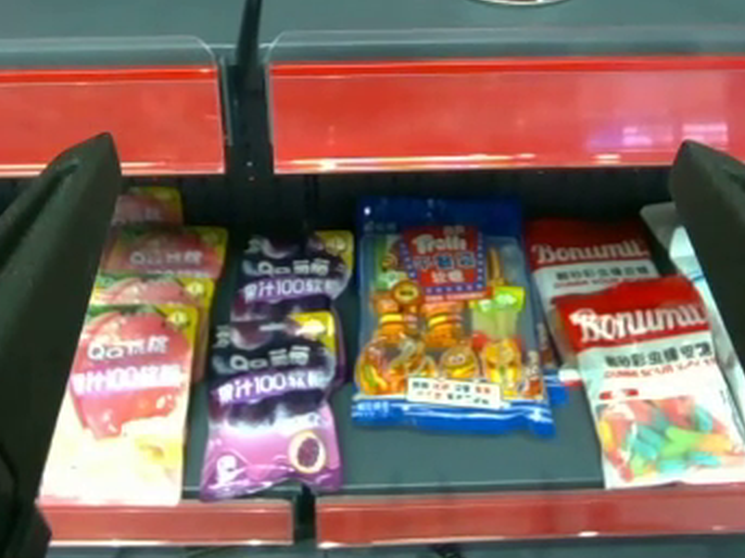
Input: Is it accurate to tell a viewer of this photo that the blue packet seen at (446, 370) sits on the left side of the red-and-white packet seen at (667, 428)?
Output: yes
Input: After a top-bottom mirror of this image, would the red-and-white packet seen at (667, 428) sit in the right or left half?
Output: right
